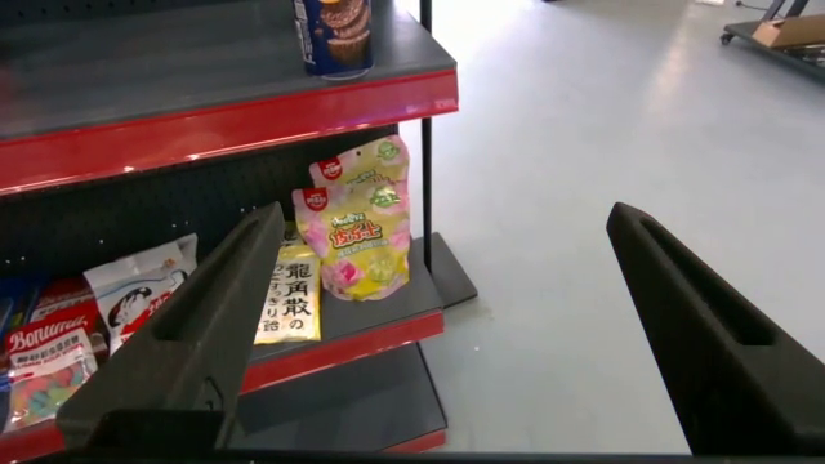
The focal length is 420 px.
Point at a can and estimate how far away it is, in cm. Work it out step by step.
Location: (333, 21)
Edges: (299, 39), (370, 39)
Span in pixels = 370 - 299 = 71 px
Physical span: about 6.1 cm
Distance from the camera = focal length * physical span / span in pixels = 420 * 6.1 / 71 = 36.1 cm
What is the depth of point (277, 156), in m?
0.753
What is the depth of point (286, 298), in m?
0.703
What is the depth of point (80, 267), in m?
0.782
